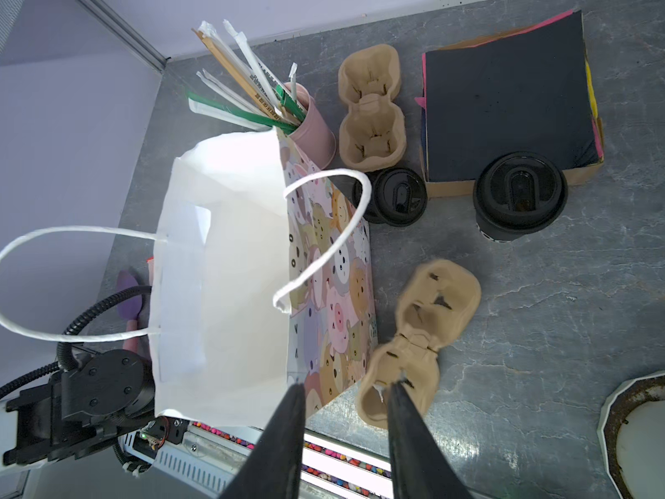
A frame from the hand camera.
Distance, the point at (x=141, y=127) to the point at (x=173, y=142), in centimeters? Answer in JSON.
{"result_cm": 18.9}
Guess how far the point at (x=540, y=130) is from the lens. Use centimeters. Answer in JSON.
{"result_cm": 35.0}
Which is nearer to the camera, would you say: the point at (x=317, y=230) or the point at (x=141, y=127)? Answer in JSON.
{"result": "point at (x=317, y=230)"}
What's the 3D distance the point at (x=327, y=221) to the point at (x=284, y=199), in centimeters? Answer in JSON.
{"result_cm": 8.5}
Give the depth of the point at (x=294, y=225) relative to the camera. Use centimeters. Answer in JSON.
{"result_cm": 19.2}
